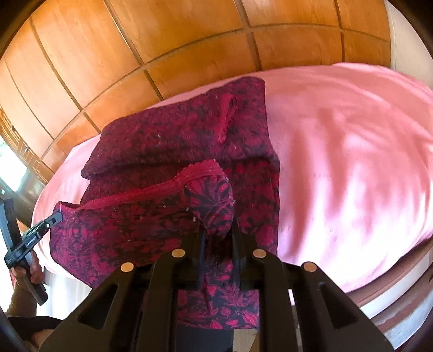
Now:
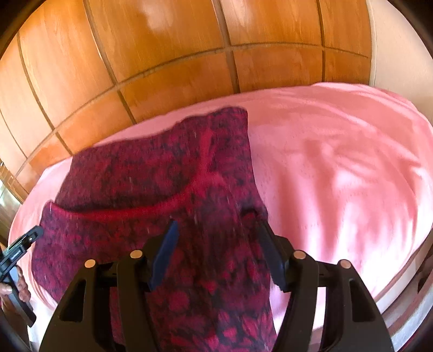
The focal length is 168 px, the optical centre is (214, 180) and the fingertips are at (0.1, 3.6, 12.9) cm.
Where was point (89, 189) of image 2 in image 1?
[120, 148]
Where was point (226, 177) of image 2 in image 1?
[243, 130]
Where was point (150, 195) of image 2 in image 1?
[176, 148]
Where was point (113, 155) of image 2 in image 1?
[143, 120]
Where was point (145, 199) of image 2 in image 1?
[171, 151]
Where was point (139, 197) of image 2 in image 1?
[166, 150]
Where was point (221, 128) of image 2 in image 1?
[240, 94]
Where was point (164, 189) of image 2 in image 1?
[189, 141]
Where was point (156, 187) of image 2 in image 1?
[182, 140]
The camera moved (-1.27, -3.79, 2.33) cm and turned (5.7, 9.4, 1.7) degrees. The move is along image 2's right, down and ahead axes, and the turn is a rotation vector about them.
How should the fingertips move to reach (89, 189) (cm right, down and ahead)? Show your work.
In image 1: (120, 148)
Lens distortion: too large to triangulate
Depth by eye ≈ 20.8 cm
Right of the camera ≈ -19.6 cm
Down from the camera ≈ 1.4 cm
Offset = (right, down, depth) − fingertips = (-19.6, 1.4, 20.8) − (0.1, 3.6, 12.9) = (-19.7, -2.2, 7.9) cm
Between the fingers? no
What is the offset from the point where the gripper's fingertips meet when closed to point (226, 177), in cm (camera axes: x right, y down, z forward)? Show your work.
In image 1: (243, 130)
Lens distortion: too large to triangulate
Depth by eye ≈ 17.2 cm
Right of the camera = (x − centre x) × depth ÷ focal length = (226 − 214) × 17.2 ÷ 168 = 1.2 cm
Down from the camera = (y − centre y) × depth ÷ focal length = (177 − 180) × 17.2 ÷ 168 = -0.3 cm
Offset = (right, down, depth) − fingertips = (1.2, -0.3, 17.2) − (0.1, 3.6, 12.9) = (1.1, -3.9, 4.3) cm
Between the fingers? no
